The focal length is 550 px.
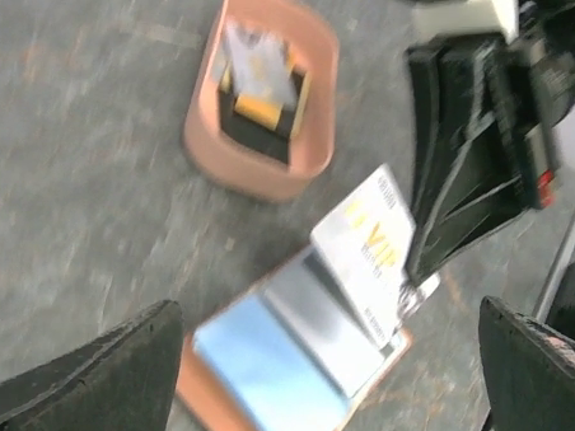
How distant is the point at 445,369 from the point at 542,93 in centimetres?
22.0

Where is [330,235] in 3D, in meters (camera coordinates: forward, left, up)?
(0.259, -0.020, -0.010)

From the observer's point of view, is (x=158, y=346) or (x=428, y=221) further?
(x=428, y=221)

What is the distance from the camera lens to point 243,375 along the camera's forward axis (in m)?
0.305

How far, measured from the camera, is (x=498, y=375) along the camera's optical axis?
0.411 ft

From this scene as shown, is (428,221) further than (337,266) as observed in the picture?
Yes

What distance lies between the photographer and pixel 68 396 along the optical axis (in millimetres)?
88

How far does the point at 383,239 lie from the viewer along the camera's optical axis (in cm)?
27.9

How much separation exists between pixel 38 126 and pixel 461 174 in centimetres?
25.5

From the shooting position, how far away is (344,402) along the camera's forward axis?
13.16 inches

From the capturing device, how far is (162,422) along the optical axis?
0.132 meters

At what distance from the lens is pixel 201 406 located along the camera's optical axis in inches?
11.80

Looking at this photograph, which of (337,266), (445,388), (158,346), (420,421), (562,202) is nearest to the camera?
(158,346)

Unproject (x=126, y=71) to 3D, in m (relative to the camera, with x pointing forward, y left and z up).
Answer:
(0.410, 0.114, 0.102)

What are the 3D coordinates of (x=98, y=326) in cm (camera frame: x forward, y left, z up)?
(30.5, 10.2, -6.0)

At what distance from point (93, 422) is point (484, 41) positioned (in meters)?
0.253

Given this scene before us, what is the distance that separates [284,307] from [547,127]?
186 mm

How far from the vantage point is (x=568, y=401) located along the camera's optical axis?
0.087m

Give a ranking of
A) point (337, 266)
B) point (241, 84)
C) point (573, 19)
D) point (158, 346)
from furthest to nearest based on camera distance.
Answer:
point (241, 84) > point (573, 19) > point (337, 266) > point (158, 346)

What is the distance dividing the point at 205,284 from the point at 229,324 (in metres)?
0.040

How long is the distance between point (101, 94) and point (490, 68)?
256 mm

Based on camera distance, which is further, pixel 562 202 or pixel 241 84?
pixel 562 202

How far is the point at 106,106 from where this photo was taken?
1.265 feet
